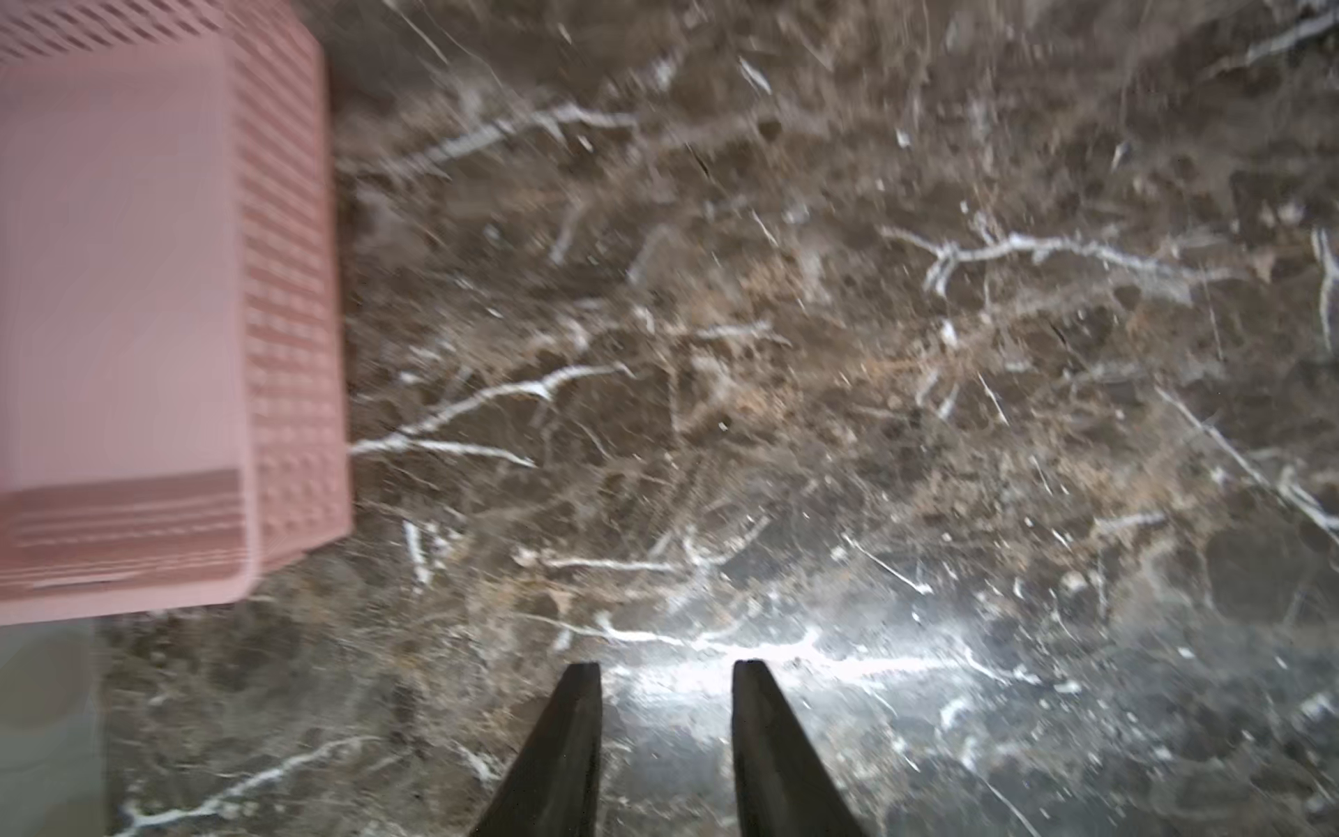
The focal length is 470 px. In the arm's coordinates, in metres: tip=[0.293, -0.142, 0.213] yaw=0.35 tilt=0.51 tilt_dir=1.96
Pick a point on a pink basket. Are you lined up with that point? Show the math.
Pink basket: at (174, 451)
Where the gripper would land: (672, 517)
Error right in the image ≈ -0.328 m
Error up in the image ≈ 0.041 m
Image right, in the arm's axes = (cos(yaw), sin(yaw)) = (cos(0.35), sin(0.35)) = (0.939, 0.343)
Image up, in the arm's axes = (-sin(yaw), cos(yaw)) = (-0.343, 0.939)
Move = error right · image right + error up · image up = -0.328 · (0.939, 0.343) + 0.041 · (-0.343, 0.939) = (-0.322, -0.074) m
New position = tip + move = (0.293, -0.142) + (-0.322, -0.074) = (-0.029, -0.216) m
Distance to move = √((-0.322)² + (-0.074)²) = 0.330 m
Lined up (within 0.02 m)? 0.330 ≥ 0.02, so no
